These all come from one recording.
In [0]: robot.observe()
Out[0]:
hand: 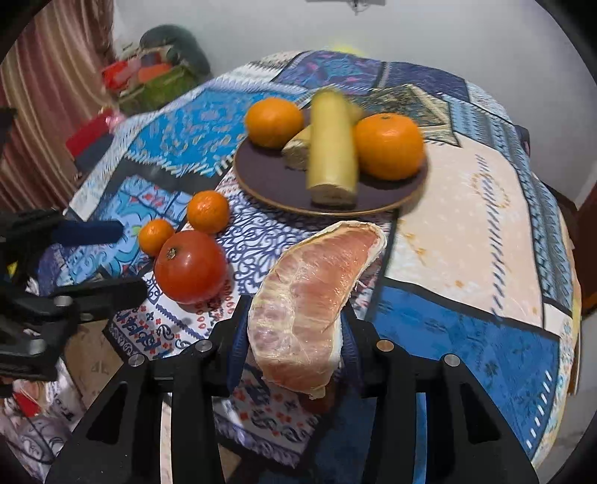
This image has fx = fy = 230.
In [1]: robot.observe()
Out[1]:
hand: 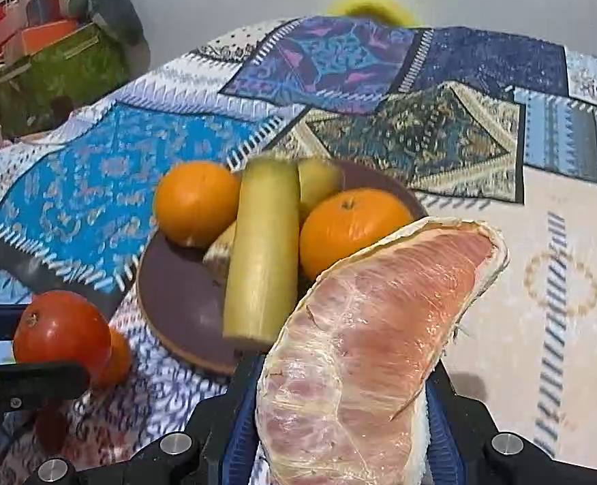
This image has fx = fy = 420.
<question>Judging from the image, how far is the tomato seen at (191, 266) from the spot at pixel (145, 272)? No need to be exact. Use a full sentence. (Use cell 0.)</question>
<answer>The straight-line distance between the tomato seen at (191, 266) and the spot at pixel (145, 272) is 7 centimeters.</answer>
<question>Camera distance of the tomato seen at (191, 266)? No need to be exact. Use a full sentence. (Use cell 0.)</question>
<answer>The image puts the tomato seen at (191, 266) at a depth of 13 centimeters.</answer>
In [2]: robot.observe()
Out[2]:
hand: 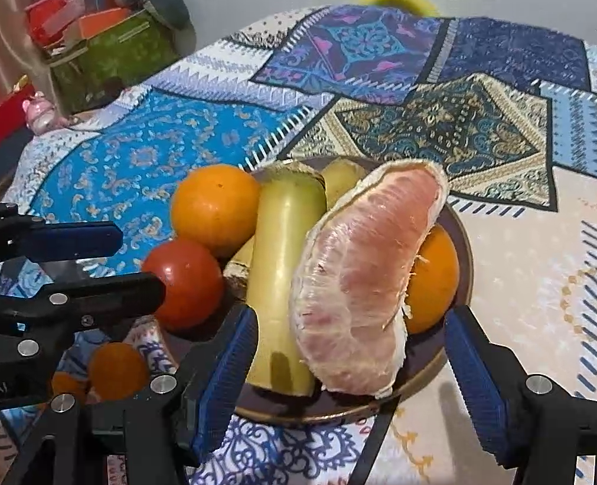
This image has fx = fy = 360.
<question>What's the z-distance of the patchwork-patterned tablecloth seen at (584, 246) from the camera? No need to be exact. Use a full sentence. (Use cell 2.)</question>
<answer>From the lens, the patchwork-patterned tablecloth seen at (584, 246) is about 19 centimeters away.</answer>
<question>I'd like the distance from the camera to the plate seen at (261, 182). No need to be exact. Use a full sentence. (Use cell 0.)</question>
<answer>The plate seen at (261, 182) is at a depth of 20 centimeters.</answer>
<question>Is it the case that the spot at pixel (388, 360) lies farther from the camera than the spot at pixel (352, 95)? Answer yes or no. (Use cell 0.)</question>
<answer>no</answer>
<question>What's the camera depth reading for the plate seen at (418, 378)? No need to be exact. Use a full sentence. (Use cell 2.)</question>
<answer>From the lens, the plate seen at (418, 378) is about 15 centimeters away.</answer>
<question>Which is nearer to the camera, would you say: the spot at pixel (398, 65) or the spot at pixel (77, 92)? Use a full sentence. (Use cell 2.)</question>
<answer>Between the spot at pixel (398, 65) and the spot at pixel (77, 92), the one closer to the camera is the spot at pixel (398, 65).</answer>
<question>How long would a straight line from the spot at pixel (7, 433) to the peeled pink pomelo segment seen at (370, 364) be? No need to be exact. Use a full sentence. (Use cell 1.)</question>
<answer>The peeled pink pomelo segment seen at (370, 364) lies at a distance from the spot at pixel (7, 433) of about 24 centimeters.</answer>
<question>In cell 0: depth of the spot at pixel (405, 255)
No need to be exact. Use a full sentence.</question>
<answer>The spot at pixel (405, 255) appears at a camera distance of 15 centimeters.</answer>
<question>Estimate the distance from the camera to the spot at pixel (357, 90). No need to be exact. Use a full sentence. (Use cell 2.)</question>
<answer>The spot at pixel (357, 90) appears at a camera distance of 39 centimeters.</answer>
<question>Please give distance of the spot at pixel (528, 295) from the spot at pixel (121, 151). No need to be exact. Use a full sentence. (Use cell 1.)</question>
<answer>The spot at pixel (121, 151) lies at a distance from the spot at pixel (528, 295) of about 40 centimeters.</answer>
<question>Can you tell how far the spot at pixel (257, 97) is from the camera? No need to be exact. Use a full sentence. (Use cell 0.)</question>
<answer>By my estimate, the spot at pixel (257, 97) is 36 centimeters from the camera.</answer>
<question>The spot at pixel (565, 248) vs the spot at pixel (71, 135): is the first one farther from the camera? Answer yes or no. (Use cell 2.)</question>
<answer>no</answer>
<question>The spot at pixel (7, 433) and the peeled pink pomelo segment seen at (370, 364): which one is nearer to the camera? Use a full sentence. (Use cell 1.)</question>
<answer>Of the spot at pixel (7, 433) and the peeled pink pomelo segment seen at (370, 364), the one in front from the camera's view is the peeled pink pomelo segment seen at (370, 364).</answer>
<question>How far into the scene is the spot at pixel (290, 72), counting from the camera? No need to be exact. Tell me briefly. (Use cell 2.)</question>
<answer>The spot at pixel (290, 72) sits 42 centimeters from the camera.</answer>
